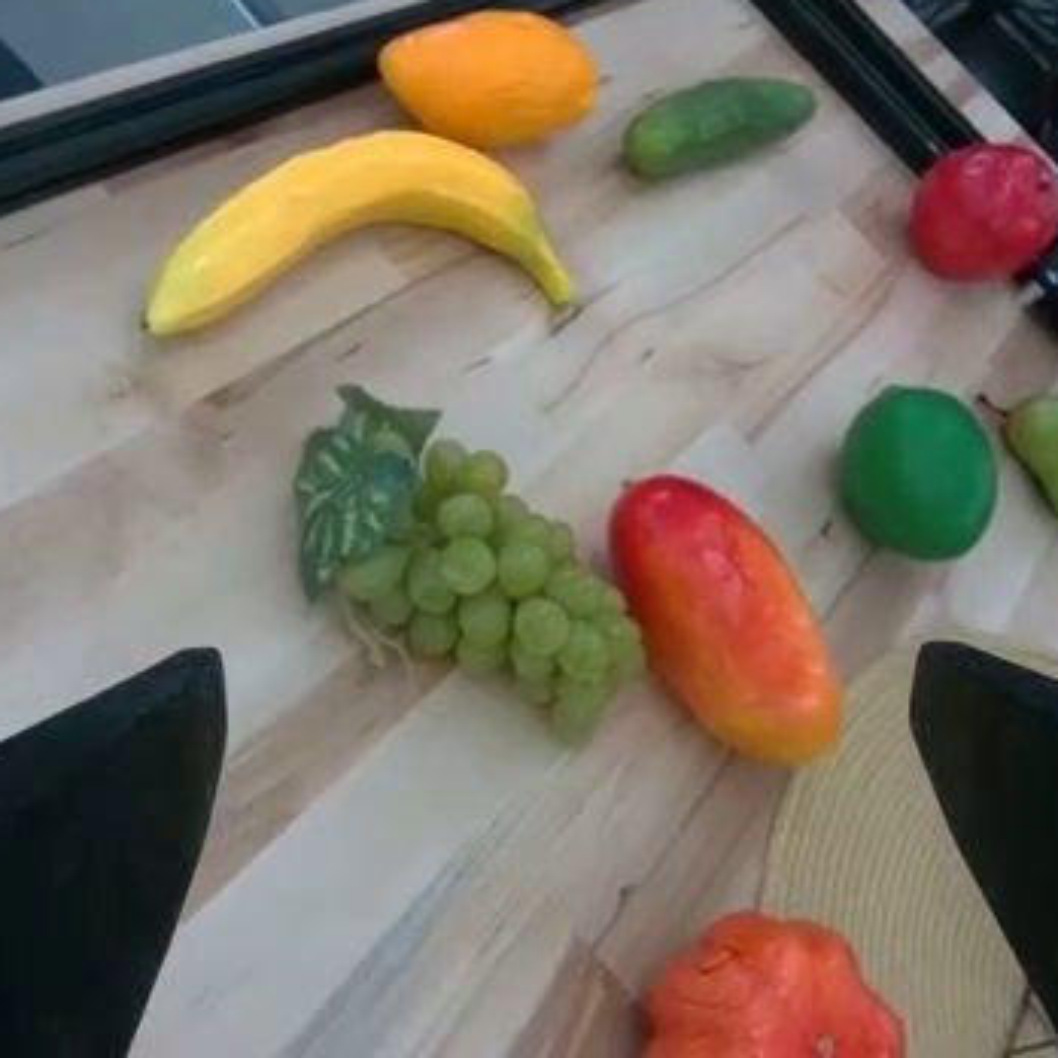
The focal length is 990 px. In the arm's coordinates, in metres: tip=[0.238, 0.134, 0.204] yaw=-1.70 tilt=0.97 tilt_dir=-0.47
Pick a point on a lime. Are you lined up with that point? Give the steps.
Lime: at (919, 469)
Going straight down, the gripper lands at: (184, 946)
Gap right in the picture ≈ 0.284 m
Gap up in the picture ≈ 0.209 m
Picture right, in the arm's axes = (cos(yaw), sin(yaw)) = (cos(-1.70), sin(-1.70)) = (-0.129, -0.992)
Picture up, in the arm's axes = (-sin(yaw), cos(yaw)) = (0.992, -0.129)
Move = gap right · picture right + gap up · picture up = 0.284 · (-0.129, -0.992) + 0.209 · (0.992, -0.129) = (0.171, -0.309) m
Goal = tip + move = (0.238, 0.134) + (0.171, -0.309) = (0.409, -0.175) m
Length of the move = √(0.171² + (-0.309)²) = 0.353 m
Lined up (within 0.02 m)? 0.353 ≥ 0.02, so no
